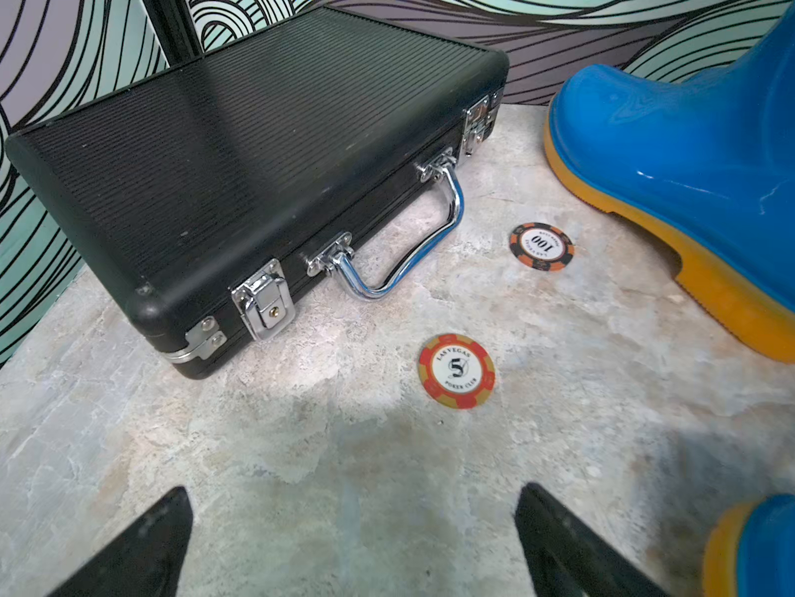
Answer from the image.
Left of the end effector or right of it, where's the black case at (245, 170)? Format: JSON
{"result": "left"}

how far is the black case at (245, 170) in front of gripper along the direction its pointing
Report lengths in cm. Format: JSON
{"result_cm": 13.3}

